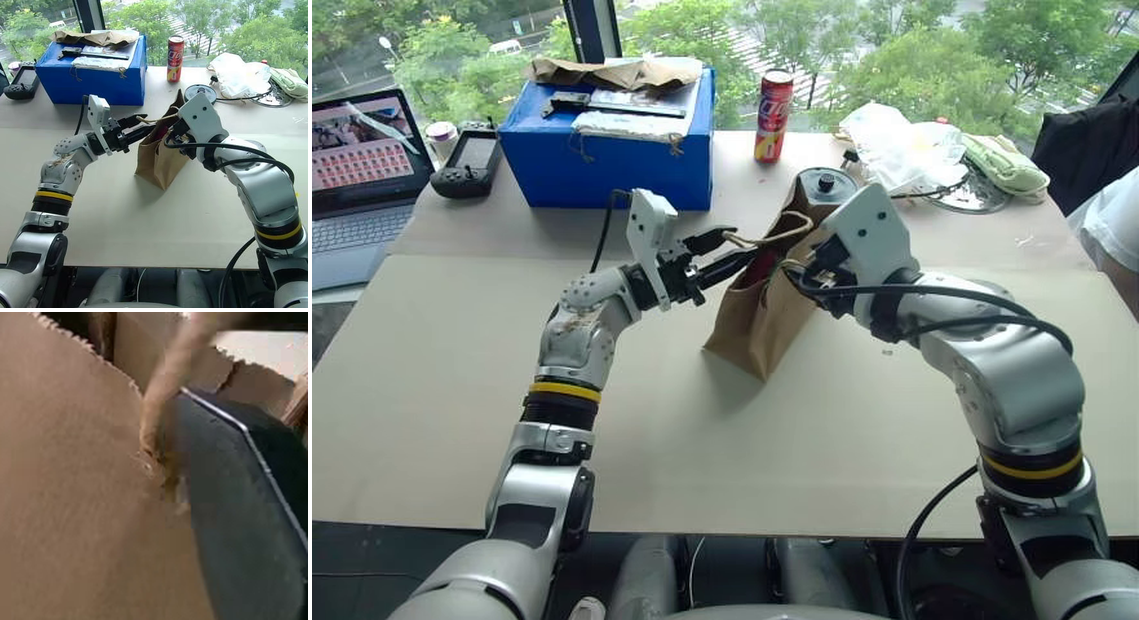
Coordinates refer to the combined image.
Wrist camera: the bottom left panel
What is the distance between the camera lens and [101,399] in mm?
121

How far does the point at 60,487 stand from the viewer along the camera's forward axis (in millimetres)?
124

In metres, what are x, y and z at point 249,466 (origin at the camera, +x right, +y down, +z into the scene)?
(0.011, 0.000, 0.080)

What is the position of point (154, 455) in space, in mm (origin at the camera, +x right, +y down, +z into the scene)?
(0, -2, 116)

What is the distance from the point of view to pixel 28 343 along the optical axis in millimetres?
130

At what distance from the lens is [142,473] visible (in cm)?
11.7

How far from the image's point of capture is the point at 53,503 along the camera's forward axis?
125 millimetres

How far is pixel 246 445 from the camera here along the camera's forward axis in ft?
0.27

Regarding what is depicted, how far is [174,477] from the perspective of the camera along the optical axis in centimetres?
11.5

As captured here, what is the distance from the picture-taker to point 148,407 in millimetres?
117
